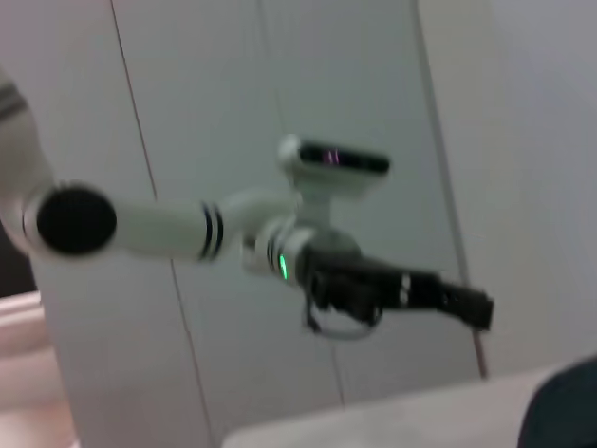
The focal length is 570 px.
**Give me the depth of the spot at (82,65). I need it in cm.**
Maybe 137.0 centimetres.

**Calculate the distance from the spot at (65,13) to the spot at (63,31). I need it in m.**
Roughly 0.041 metres in a straight line.

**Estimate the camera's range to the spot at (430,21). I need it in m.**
About 1.232 metres.

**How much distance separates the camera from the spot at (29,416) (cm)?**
Looks like 331.4 centimetres.

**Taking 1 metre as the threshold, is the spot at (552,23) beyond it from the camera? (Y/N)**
N.

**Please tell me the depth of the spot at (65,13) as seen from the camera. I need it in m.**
Around 1.352 metres.

